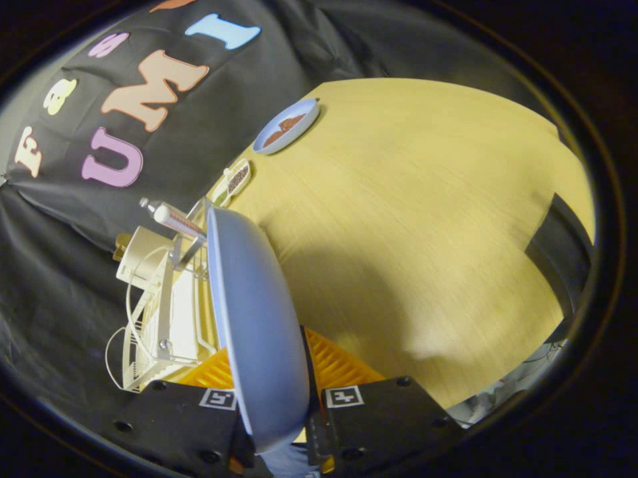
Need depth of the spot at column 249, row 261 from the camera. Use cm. About 9.4 cm.
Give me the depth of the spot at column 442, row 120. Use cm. About 20.0 cm.
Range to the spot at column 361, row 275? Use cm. About 18.2 cm.
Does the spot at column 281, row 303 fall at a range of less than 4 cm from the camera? No.
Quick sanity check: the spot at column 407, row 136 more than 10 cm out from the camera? Yes.
